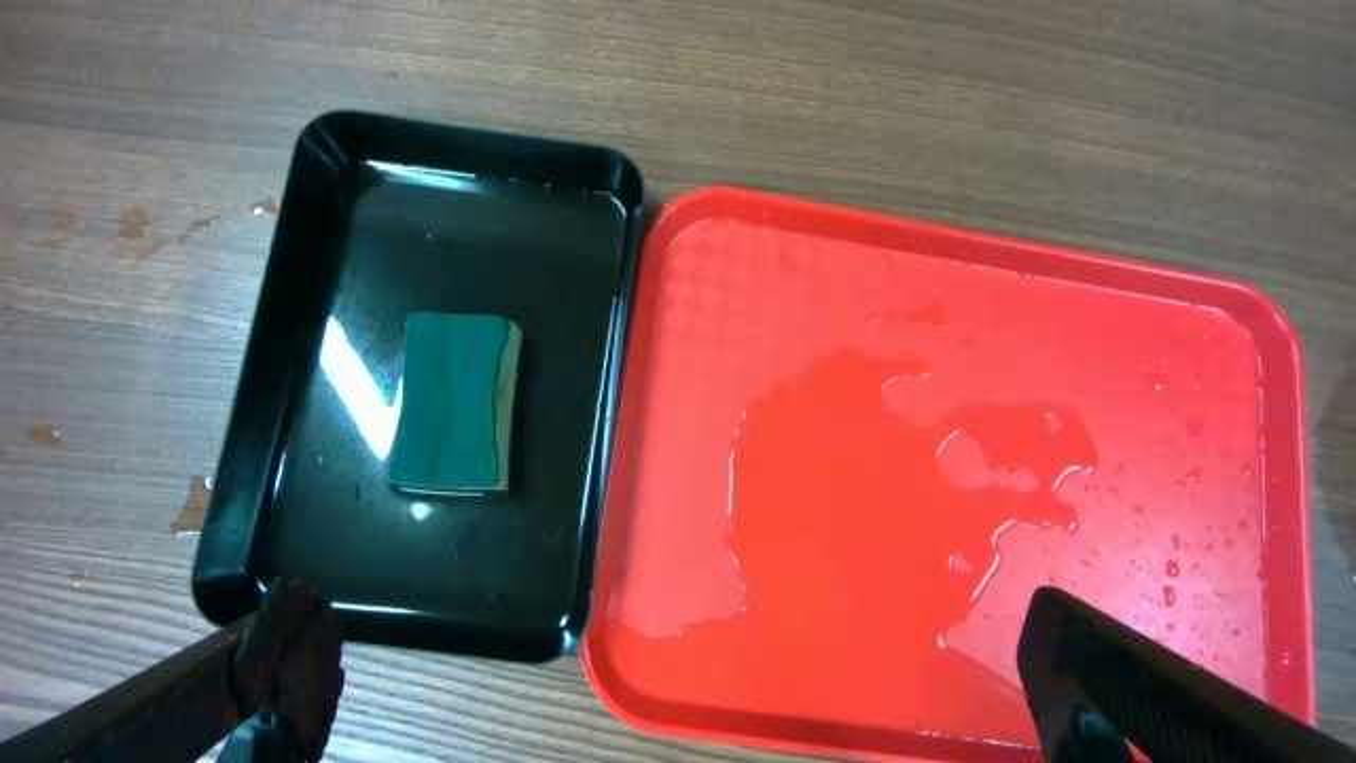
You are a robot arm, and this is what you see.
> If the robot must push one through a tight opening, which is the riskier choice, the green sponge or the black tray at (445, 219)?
The black tray
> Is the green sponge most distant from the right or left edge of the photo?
Right
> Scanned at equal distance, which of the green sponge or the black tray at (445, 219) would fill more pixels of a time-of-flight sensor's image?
The black tray
